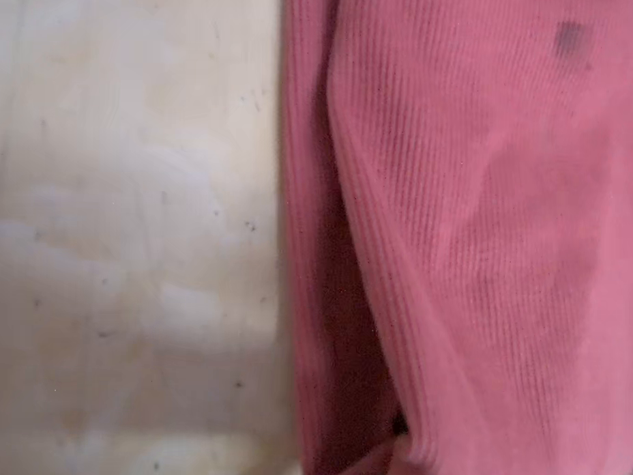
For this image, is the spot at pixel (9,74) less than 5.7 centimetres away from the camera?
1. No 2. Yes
1
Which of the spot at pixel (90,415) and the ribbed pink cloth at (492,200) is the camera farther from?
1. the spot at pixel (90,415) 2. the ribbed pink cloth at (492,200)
2
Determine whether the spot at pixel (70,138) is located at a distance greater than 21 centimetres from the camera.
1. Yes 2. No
2
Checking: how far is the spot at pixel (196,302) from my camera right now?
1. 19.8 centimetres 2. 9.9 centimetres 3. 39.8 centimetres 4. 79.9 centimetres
2
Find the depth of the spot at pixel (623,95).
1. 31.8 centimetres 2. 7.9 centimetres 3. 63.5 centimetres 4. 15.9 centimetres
4
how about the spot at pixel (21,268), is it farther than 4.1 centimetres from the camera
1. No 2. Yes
2
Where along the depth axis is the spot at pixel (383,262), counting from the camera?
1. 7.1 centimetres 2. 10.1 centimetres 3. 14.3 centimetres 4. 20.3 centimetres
2
